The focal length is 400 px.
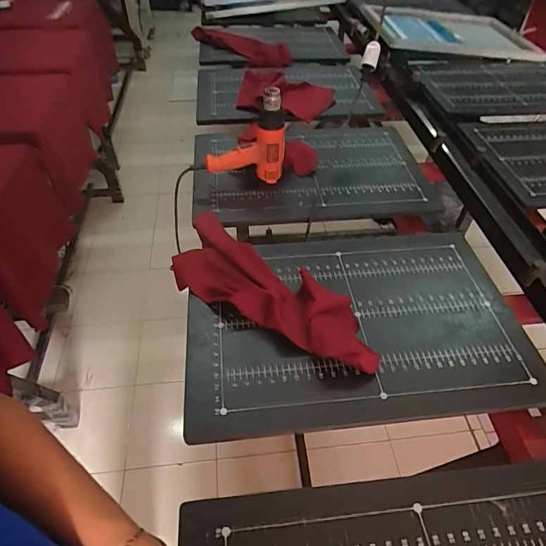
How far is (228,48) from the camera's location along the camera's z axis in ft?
5.980

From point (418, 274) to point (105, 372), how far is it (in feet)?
4.659

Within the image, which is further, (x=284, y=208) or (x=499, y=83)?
(x=499, y=83)

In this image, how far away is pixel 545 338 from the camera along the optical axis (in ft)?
2.588

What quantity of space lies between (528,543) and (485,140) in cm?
106.9

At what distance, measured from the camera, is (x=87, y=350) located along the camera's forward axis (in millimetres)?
1787

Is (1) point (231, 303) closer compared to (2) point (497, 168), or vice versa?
(1) point (231, 303)

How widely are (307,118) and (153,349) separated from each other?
1.184m

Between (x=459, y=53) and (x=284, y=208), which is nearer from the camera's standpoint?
(x=284, y=208)

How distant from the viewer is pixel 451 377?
65.3 centimetres

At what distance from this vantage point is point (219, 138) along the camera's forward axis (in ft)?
3.953

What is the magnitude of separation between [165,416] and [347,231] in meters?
1.132

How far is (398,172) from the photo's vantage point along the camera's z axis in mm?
1110

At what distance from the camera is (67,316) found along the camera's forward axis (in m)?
1.889

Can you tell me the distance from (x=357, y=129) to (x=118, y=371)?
53.77 inches

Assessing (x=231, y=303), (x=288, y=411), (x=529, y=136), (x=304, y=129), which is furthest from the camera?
(x=304, y=129)

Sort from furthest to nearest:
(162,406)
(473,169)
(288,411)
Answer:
(162,406) > (473,169) > (288,411)

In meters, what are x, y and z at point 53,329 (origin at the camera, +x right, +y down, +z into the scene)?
(-0.976, 0.252, 1.781)

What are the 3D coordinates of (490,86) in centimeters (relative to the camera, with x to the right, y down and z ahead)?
(80.4, -68.7, 147.7)

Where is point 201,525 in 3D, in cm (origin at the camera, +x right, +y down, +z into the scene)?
(-9.0, 32.0, 50.5)

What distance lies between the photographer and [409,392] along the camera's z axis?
0.638 meters

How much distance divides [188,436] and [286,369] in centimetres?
18.3

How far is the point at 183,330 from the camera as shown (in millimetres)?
1870
